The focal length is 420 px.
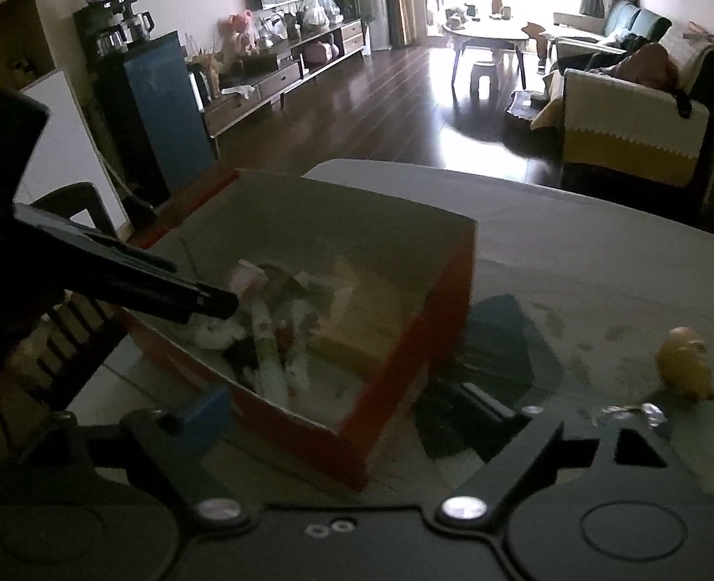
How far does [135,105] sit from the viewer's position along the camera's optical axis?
5.820ft

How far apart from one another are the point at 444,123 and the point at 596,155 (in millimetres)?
1187

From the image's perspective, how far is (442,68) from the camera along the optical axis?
3493 mm

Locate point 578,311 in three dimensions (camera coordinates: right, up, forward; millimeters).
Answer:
(227, -21, 384)

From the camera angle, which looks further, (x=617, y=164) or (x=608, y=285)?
(x=617, y=164)

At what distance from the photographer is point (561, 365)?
34.4cm

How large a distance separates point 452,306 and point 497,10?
4510mm

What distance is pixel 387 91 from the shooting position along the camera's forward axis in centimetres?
311.3

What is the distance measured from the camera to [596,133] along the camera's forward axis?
1.542 m

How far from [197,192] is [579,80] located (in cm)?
204.0

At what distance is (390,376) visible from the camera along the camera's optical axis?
0.254 metres

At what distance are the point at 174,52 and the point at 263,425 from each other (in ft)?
7.529

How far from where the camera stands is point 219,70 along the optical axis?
2482mm

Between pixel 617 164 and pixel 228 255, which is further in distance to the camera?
pixel 617 164

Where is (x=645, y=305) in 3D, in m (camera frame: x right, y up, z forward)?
(0.315, -0.016, 0.375)

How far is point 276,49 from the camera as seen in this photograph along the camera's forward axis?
2805mm

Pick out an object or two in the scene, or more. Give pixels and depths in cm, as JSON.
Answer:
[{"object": "yellow toy", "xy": [685, 363], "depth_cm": 27.6}]
